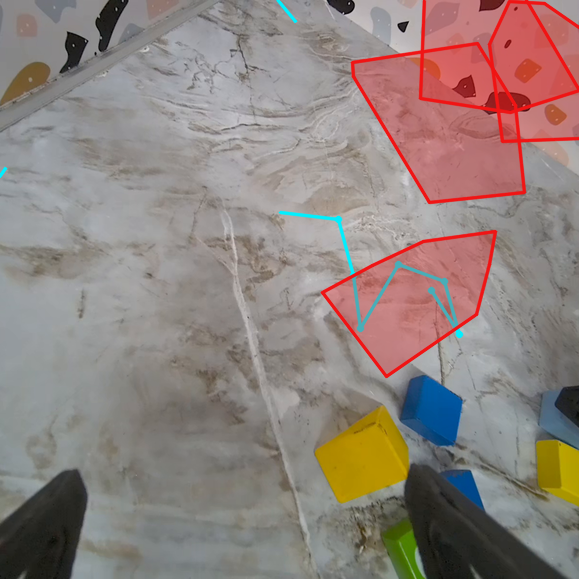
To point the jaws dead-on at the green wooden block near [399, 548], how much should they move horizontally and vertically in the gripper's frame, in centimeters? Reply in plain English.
Shift 8.1 cm right and 9.7 cm down.
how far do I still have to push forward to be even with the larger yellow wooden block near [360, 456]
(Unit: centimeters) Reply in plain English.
Roughly 6.4 cm ahead of the tips.
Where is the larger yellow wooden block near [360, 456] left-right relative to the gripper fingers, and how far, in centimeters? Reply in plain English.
Should be 6.4 cm right.
